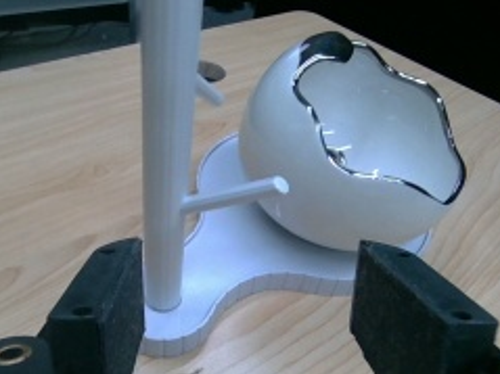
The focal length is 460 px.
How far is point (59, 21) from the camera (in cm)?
201.5
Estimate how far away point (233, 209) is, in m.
0.30
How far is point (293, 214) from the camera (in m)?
0.25
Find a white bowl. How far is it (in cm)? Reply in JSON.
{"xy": [344, 130], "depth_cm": 31.2}
